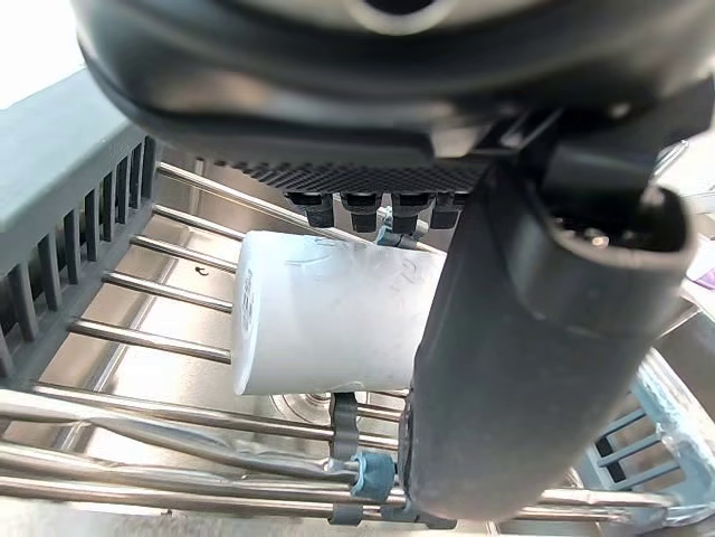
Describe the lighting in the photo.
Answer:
Bright, with overexposed areas.
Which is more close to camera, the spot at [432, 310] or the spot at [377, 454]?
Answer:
the spot at [432, 310]
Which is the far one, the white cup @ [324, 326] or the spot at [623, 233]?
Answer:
the white cup @ [324, 326]
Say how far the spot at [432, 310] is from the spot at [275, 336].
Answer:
approximately 7.5 cm
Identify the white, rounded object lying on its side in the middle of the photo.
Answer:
It looks like a white cup.
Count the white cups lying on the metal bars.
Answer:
There is one white cup.
